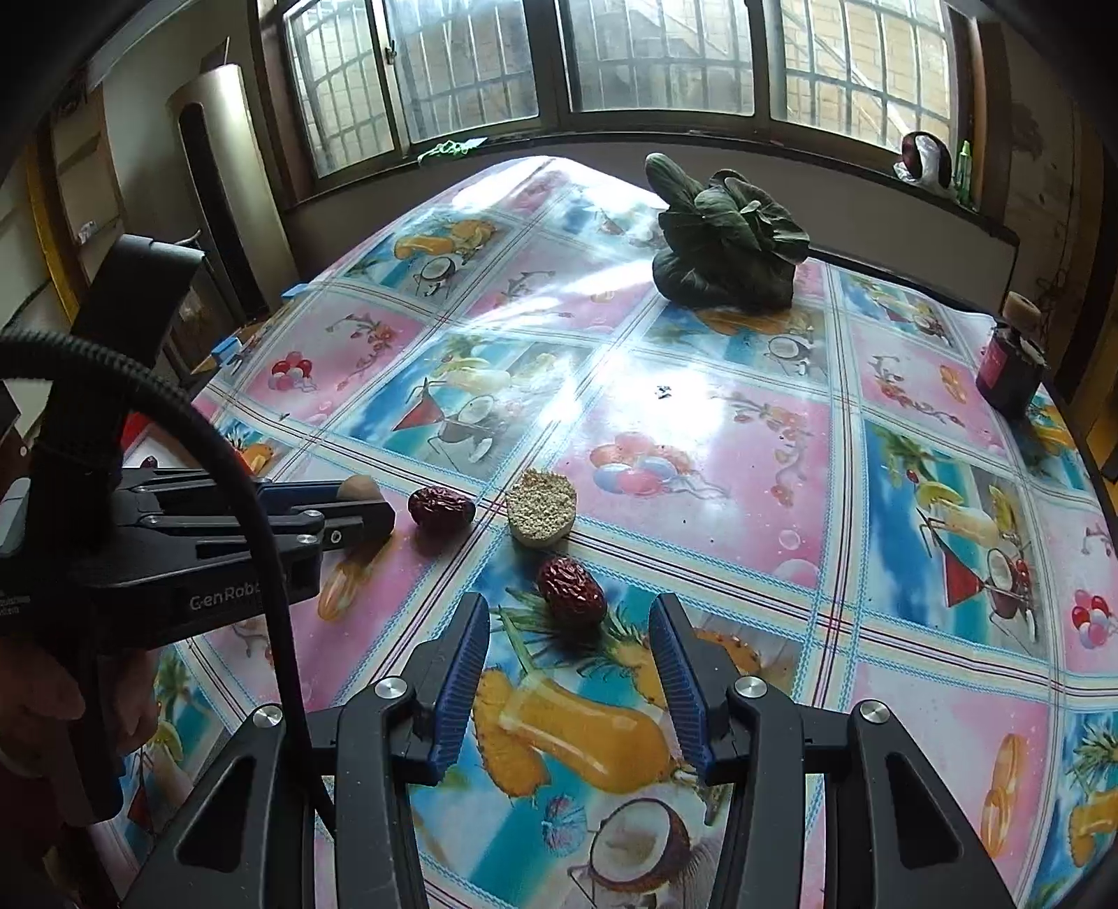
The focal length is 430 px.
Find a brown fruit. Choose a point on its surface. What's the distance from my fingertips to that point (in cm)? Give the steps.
Where the fingertips would meet: pixel (566, 616), depth ~ 12.9 cm
Brown fruit: pixel (440, 512), depth ~ 17.5 cm
Forward = object depth - fingertip depth = 17.5 - 12.9 = 4.6 cm
Right of the fingertips ~ -5.2 cm
Down from the fingertips ~ -3.0 cm
Distance = sqrt(forward**2 + right**2 + down**2) = sqrt(4.6**2 + (-5.2)**2 + (-3.0)**2) = 7.6 cm
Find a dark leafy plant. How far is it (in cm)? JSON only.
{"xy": [735, 244], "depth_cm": 27.1}
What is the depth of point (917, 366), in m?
0.24
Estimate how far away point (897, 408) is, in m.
0.21
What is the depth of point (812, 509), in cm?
16.9
